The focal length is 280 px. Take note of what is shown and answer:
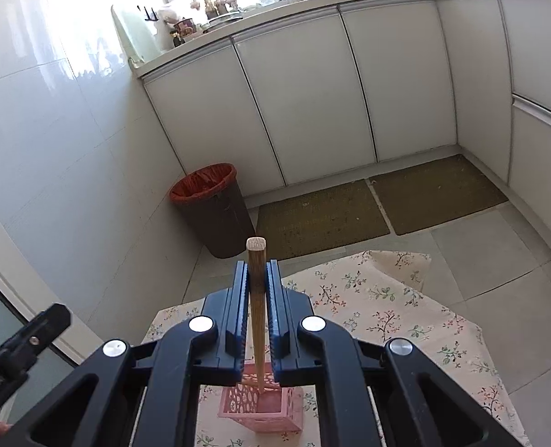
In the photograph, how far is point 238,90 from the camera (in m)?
0.94

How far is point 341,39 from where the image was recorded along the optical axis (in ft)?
2.67

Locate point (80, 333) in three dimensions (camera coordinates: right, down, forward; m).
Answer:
(-0.349, 0.212, 0.392)

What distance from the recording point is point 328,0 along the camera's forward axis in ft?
2.36

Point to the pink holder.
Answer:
[263, 405]

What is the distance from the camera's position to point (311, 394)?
0.34m

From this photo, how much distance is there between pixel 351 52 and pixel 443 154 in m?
0.62

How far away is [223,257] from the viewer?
1083mm

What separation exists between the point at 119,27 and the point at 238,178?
0.83 metres

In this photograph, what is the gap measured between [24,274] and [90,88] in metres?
0.62

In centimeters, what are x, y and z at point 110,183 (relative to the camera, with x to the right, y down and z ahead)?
(-48.0, -11.0, 70.8)

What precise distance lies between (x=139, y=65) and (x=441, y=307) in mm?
1197

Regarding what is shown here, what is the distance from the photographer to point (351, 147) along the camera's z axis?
1.07m

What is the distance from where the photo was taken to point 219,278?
3.278 feet

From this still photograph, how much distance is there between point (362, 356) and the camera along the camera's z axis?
7.6cm

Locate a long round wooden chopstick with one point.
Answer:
[257,301]

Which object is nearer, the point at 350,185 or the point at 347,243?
the point at 347,243

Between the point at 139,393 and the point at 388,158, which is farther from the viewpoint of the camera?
the point at 388,158

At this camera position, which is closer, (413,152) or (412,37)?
(412,37)
